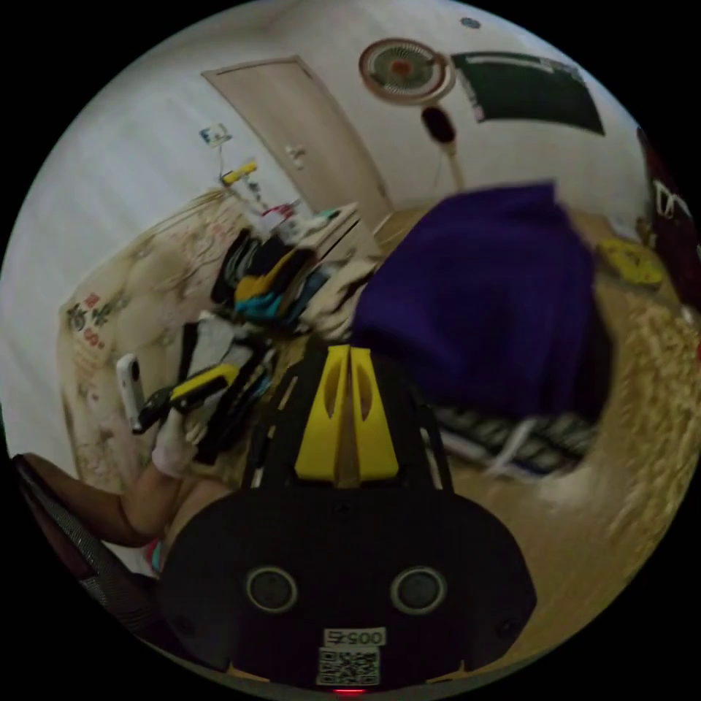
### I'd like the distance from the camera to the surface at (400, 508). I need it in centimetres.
approx. 4.5cm

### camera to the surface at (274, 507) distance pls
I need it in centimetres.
approx. 4.4cm

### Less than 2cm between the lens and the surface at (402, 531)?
nope

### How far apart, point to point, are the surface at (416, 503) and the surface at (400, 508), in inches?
approx. 0.2in

